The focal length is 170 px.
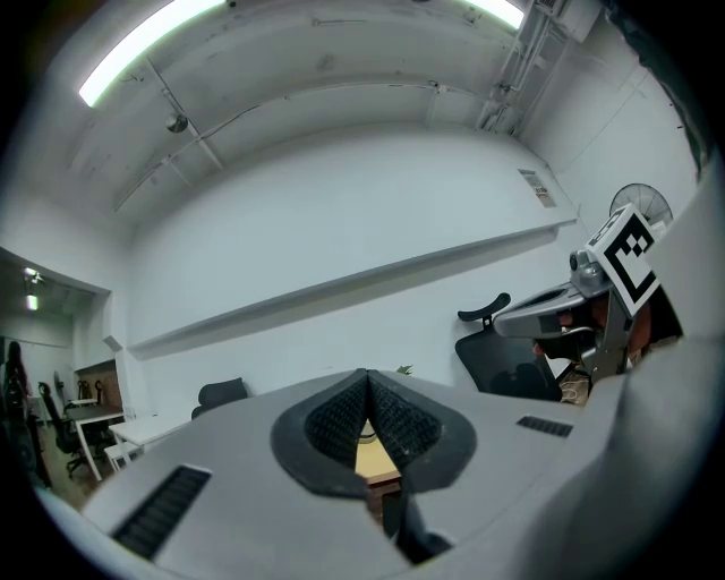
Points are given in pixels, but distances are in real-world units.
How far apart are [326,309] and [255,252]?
0.602 metres

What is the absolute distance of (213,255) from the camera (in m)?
0.978

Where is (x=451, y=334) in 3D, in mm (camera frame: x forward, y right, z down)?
(1036, 572, 316)

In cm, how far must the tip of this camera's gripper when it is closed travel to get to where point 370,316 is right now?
95.4

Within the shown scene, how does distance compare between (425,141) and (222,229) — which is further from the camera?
(425,141)

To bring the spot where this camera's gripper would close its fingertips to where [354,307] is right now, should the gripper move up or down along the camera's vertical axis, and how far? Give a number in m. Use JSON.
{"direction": "down", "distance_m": 0.077}

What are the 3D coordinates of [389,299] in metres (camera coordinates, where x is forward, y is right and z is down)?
(1.083, 0.156, 0.081)

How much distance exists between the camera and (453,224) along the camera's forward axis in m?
1.064

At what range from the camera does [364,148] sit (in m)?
1.249

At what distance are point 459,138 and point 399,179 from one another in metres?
1.158

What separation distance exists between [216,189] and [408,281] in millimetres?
1849

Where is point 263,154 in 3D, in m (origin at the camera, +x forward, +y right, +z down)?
(1.247, -0.969, -1.268)

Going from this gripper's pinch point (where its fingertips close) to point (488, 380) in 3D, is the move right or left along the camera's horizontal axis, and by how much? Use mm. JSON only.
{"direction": "right", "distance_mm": 677}

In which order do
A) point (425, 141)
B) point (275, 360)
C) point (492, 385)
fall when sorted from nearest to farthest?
point (492, 385) → point (275, 360) → point (425, 141)

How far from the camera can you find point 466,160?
4.181 ft

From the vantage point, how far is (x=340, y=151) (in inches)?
48.67

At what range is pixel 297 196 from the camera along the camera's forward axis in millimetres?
1098

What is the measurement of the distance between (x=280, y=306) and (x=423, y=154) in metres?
1.706

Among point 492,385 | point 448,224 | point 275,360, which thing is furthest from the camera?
point 448,224

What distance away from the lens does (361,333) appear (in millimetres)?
1029

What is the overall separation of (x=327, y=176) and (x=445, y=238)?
97.3 cm

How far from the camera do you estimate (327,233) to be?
3.349ft

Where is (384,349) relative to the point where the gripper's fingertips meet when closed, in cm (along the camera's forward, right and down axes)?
(89.8, 11.4, 33.1)

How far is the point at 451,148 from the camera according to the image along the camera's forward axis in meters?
1.310

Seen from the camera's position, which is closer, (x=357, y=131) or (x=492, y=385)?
(x=492, y=385)

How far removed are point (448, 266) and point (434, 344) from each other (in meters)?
0.555

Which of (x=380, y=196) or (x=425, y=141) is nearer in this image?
(x=380, y=196)
